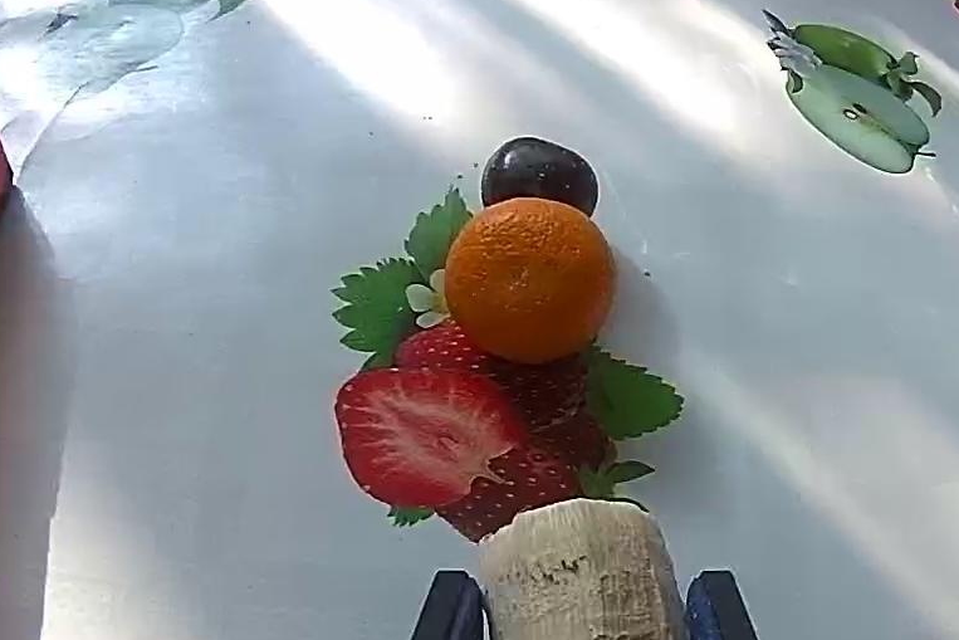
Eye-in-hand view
A caption banner slides in from one edge of the photo. From which edge, bottom or top, must it come to cover the tangerine at (532,263) before the pale cylindrical chunk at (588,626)?
A. top
B. bottom
A
Reading the image line by line, starting at the top like a page of text, which of the pale cylindrical chunk or the tangerine at (532,263) comes earlier?
A. the pale cylindrical chunk
B. the tangerine
B
